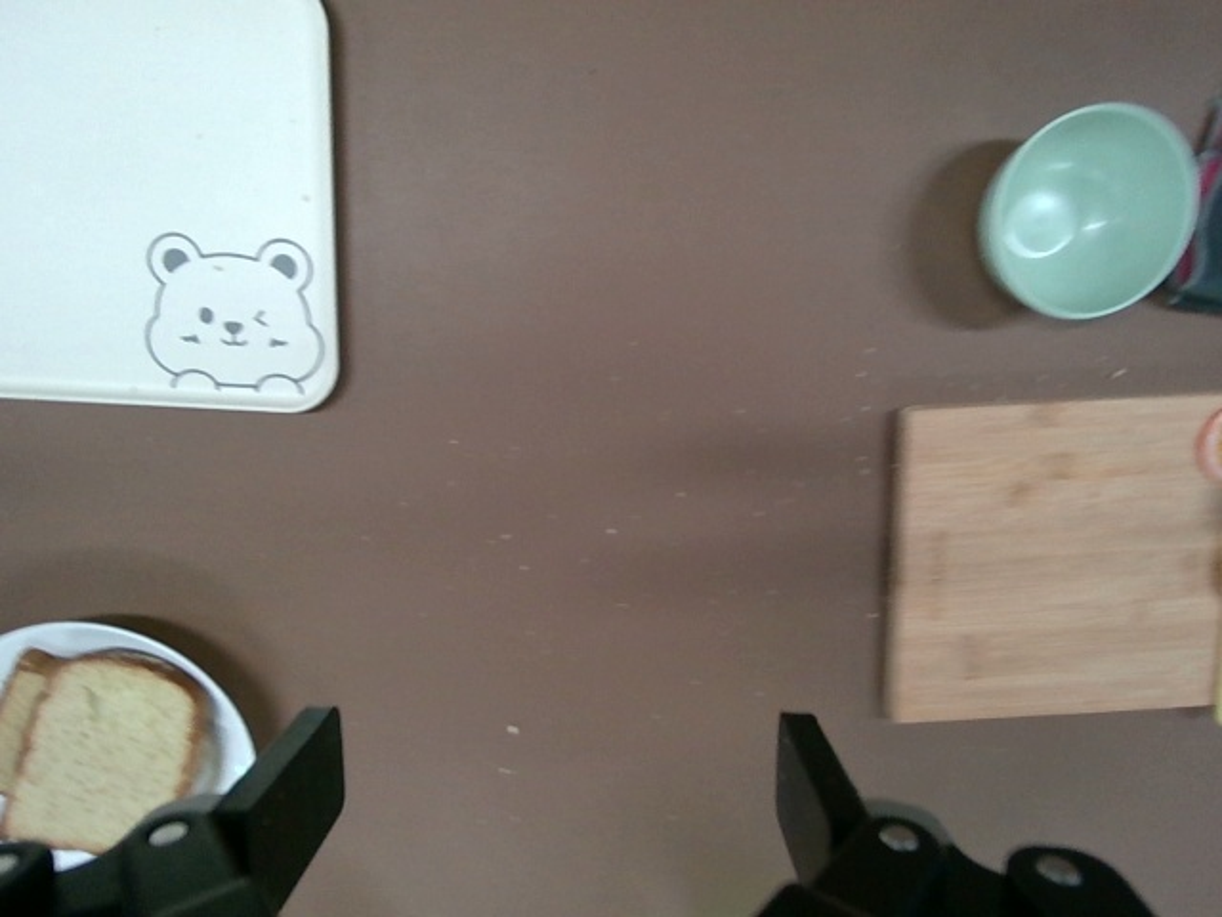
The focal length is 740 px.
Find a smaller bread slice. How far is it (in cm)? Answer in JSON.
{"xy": [121, 717], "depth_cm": 49.6}
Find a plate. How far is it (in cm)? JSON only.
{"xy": [65, 639], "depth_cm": 50.6}
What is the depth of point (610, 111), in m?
0.463
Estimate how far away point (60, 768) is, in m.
0.493
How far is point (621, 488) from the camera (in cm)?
51.8
